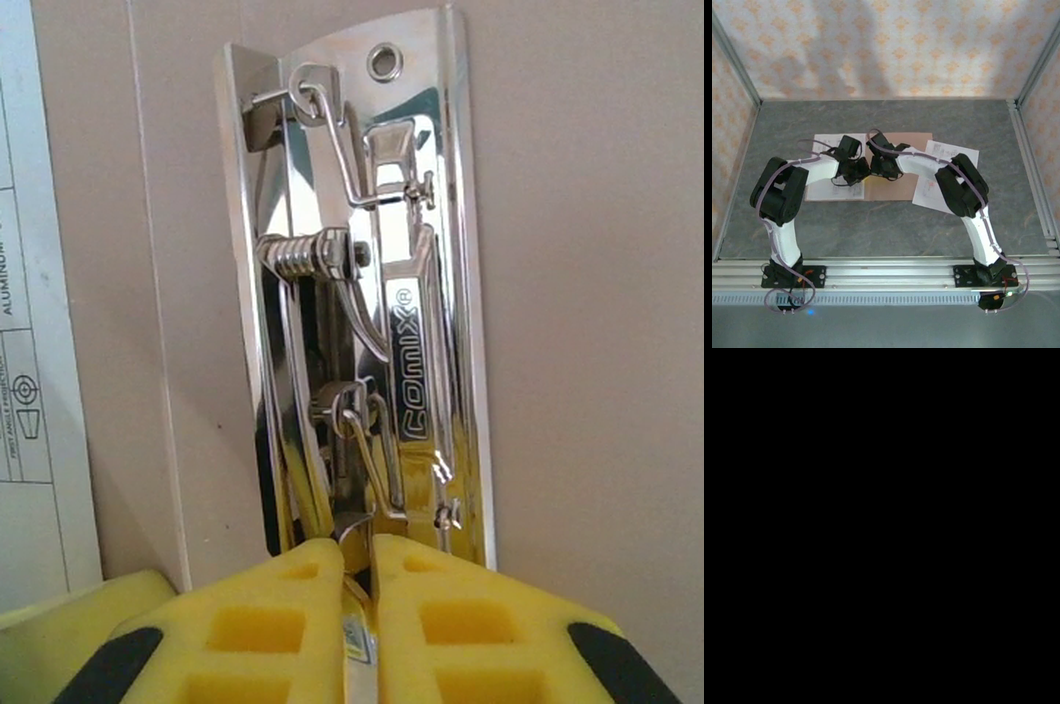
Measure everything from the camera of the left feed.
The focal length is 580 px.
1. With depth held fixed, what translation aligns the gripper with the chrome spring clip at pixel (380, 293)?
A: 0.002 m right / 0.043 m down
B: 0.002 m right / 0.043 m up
B
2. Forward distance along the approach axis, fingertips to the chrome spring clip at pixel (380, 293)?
0.009 m
